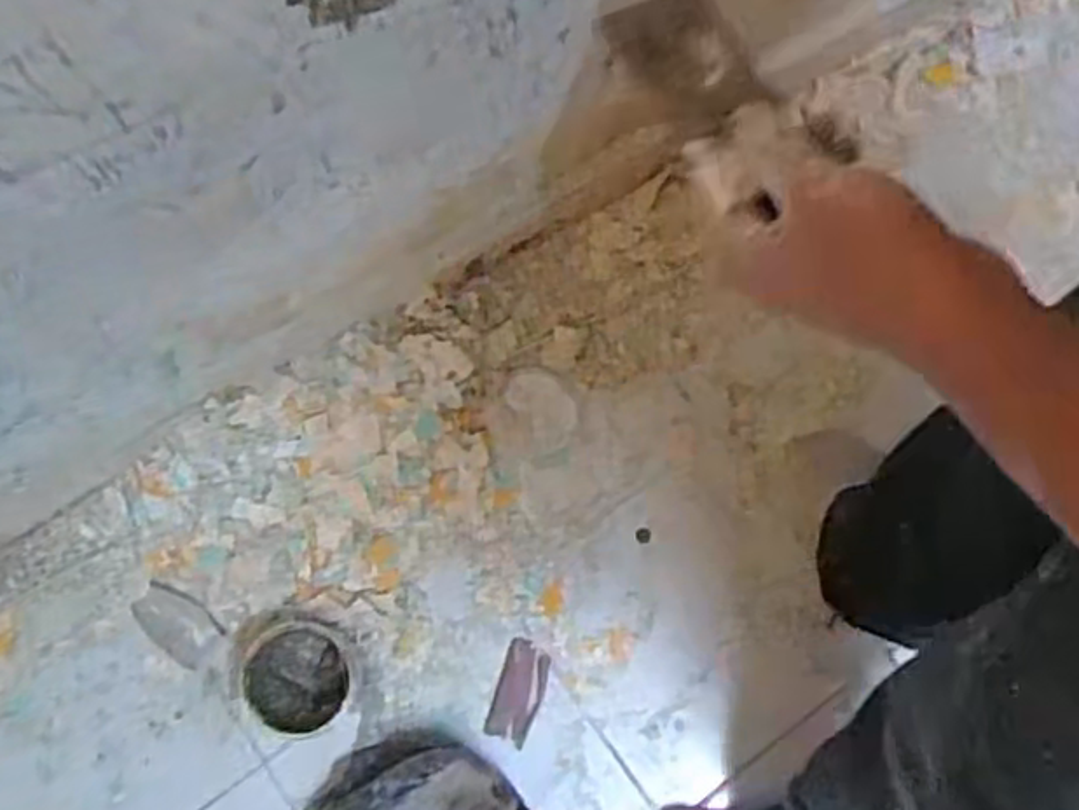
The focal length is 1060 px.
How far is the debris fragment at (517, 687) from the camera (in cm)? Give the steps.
Edge pixels: (531, 641), (500, 738)
Physical size ~ 10.9 cm
Size in pixels = sqrt((531 - 500)**2 + (738 - 641)**2) = 102 px
Depth = focal length * physical size / size in pixels = 1060 * 10.9 / 102 = 113.3 cm
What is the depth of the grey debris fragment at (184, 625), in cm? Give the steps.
Edge pixels: (143, 594), (213, 652)
Physical size ~ 9.8 cm
Size in pixels = sqrt((213 - 143)**2 + (652 - 594)**2) = 91 px
Depth = focal length * physical size / size in pixels = 1060 * 9.8 / 91 = 114.2 cm
